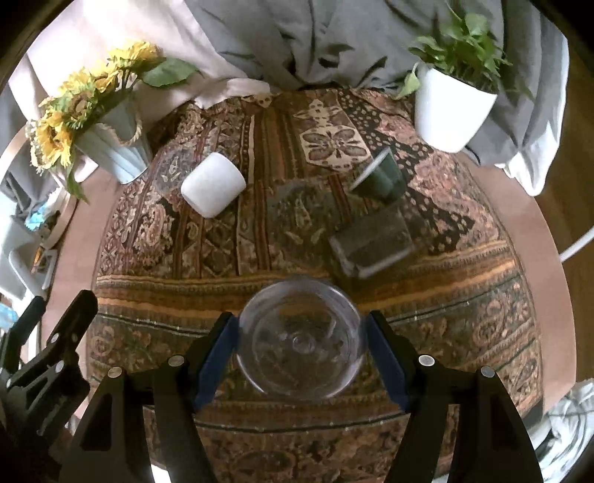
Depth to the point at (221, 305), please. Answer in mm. 235
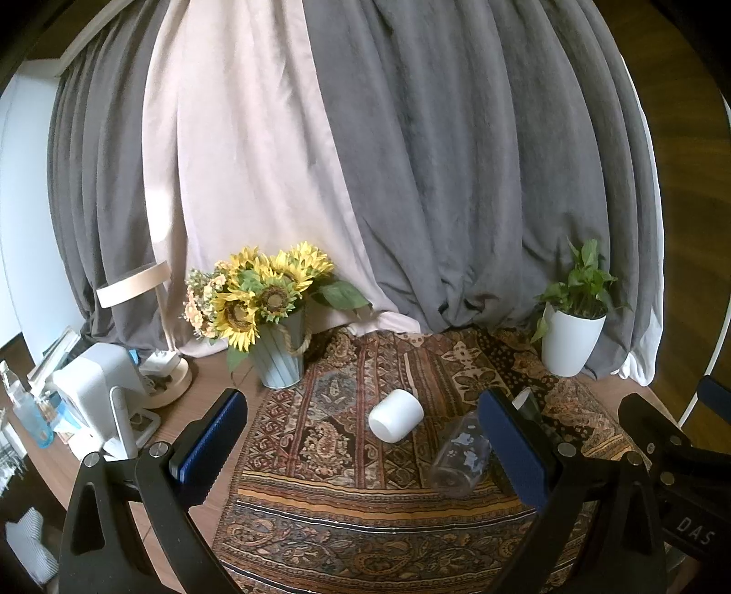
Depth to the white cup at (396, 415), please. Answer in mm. 390
